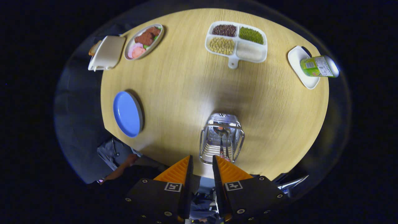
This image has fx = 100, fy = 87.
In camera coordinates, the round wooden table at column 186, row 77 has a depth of 24.8cm.
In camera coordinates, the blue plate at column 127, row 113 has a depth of 35.0cm.
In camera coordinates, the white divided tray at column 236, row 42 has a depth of 17.7cm.
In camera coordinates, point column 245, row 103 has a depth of 23.0cm.
